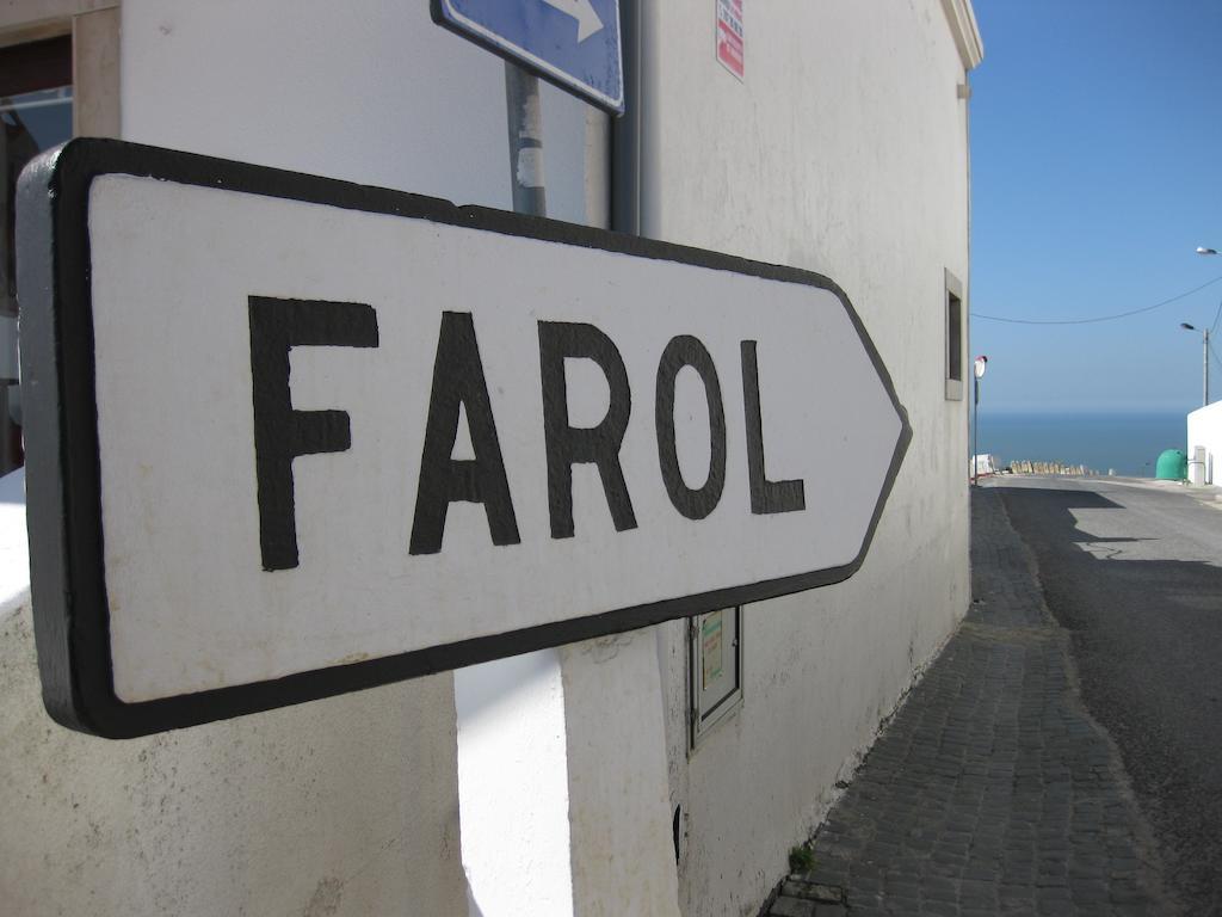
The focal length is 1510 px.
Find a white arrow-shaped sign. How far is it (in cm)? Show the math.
Pixel: (403, 435)
Endpoints: (24, 428), (905, 435)
Apparent size = sqrt((905 - 24)^2 + (435 - 428)^2) = 881 px
Real size ≈ 80.0 cm
Depth = focal length * real size / apparent size = 1510 * 80.0 / 881 = 137.1 cm
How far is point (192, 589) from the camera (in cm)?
128.0
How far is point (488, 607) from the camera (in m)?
1.423
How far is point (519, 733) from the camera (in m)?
1.559
